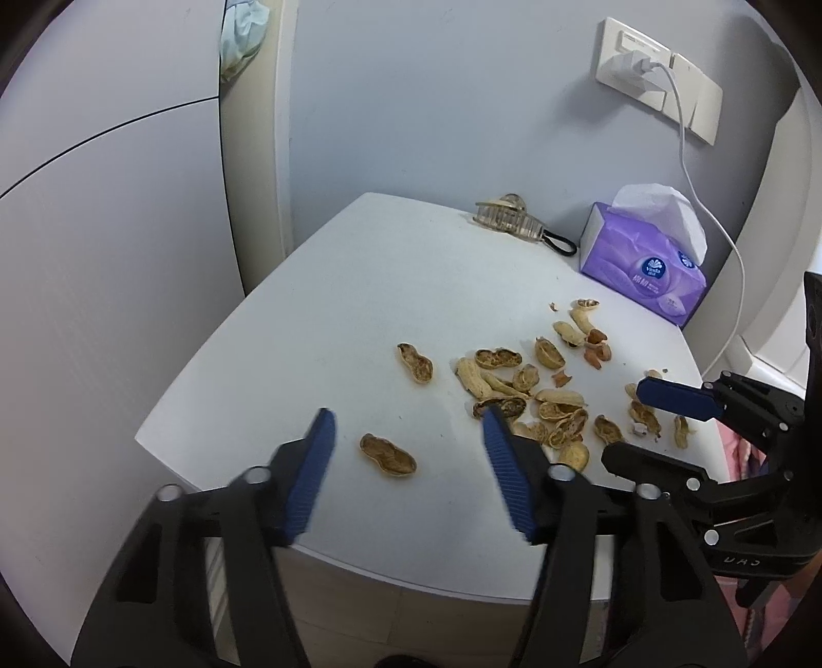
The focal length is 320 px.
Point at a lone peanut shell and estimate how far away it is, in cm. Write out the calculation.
Position in the image: (388, 455)
Edges: (359, 439), (413, 473)
Span in pixels = √((413 - 359)² + (473 - 439)²) = 64 px
Actual span ≈ 2.7 cm
Depth = focal length · actual span / span in pixels = 320 · 2.7 / 64 = 13.5 cm
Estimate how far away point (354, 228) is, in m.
0.28
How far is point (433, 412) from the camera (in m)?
0.15
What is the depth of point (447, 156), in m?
0.31
